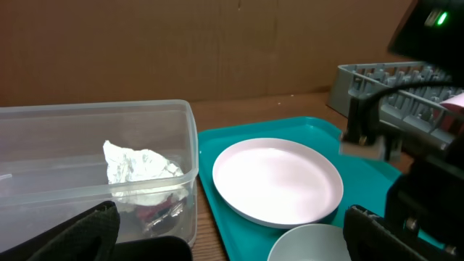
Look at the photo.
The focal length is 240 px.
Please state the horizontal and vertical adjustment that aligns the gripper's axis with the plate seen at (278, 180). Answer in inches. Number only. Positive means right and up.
2.7, -6.0
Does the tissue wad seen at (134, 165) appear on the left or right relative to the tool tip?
left
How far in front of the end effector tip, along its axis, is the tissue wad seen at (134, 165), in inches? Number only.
6.7
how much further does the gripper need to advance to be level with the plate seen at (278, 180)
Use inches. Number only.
8.6
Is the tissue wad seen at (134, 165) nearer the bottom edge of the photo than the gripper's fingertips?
no
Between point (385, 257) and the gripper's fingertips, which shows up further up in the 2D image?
the gripper's fingertips
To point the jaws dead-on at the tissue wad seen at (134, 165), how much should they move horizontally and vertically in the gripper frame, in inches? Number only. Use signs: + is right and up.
-4.7, -3.6
